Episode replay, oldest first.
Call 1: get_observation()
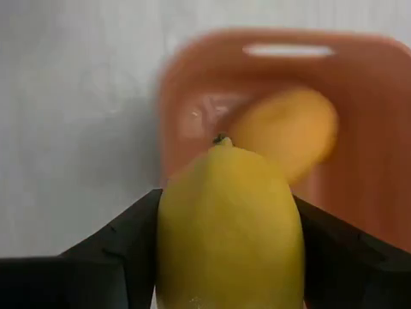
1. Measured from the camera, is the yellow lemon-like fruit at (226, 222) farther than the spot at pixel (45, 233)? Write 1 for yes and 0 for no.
0
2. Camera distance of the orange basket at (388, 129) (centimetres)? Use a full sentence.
The distance from the camera to the orange basket at (388, 129) is 16 cm.
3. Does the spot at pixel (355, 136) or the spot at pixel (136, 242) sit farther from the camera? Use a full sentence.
Comparing the spot at pixel (355, 136) with the spot at pixel (136, 242), the object at greater depth is the spot at pixel (355, 136).
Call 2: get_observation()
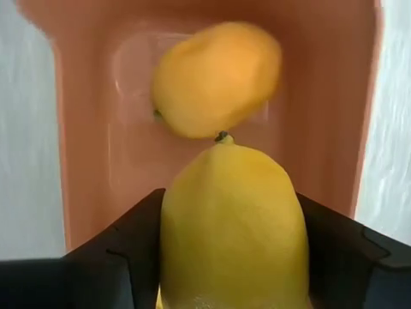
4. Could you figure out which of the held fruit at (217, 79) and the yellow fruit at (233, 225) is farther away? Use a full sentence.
Seen from the camera, of the held fruit at (217, 79) and the yellow fruit at (233, 225) the further one is the held fruit.
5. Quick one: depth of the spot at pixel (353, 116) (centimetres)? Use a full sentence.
By my estimate, the spot at pixel (353, 116) is 12 cm from the camera.
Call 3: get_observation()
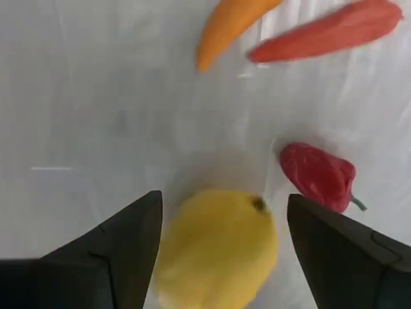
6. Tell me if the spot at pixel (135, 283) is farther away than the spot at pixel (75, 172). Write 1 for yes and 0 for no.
0
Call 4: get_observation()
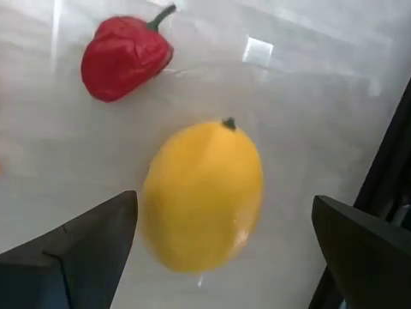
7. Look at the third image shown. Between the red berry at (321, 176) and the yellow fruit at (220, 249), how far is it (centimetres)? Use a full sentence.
A straight line from the yellow fruit at (220, 249) to the red berry at (321, 176) would be 5 cm long.
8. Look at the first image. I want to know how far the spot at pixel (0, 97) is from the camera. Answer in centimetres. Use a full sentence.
The depth at the spot at pixel (0, 97) is 17 cm.
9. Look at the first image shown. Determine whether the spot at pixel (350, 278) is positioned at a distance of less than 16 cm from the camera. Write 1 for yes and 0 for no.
1
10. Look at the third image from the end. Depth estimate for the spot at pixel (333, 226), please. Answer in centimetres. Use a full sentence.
The spot at pixel (333, 226) has a depth from the camera of 8 cm.
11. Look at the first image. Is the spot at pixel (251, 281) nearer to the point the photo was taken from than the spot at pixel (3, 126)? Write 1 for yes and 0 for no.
1
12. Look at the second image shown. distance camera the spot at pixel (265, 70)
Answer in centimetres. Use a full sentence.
The camera is separated from the spot at pixel (265, 70) by 14 cm.
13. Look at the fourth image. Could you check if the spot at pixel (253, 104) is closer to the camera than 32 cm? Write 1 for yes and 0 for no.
1
